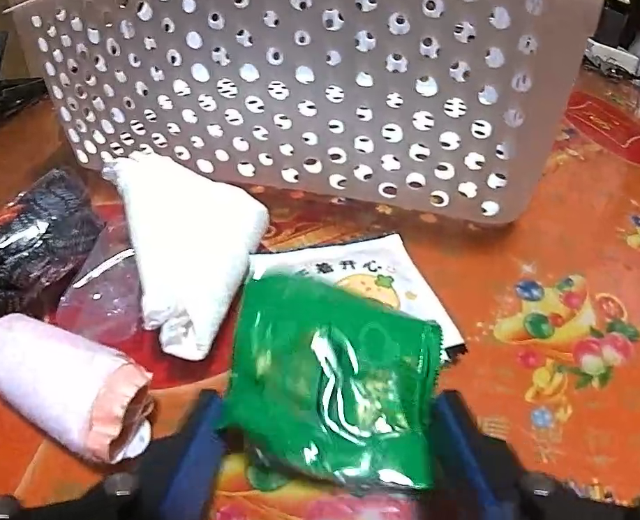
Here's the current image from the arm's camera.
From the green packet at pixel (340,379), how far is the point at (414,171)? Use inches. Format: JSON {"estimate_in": 4.0}
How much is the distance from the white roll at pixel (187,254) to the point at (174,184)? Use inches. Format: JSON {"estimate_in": 1.4}
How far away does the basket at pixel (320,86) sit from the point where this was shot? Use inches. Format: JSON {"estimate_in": 6.3}
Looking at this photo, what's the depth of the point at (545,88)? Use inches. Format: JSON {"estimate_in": 5.4}
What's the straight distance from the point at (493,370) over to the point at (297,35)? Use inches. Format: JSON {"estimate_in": 5.6}
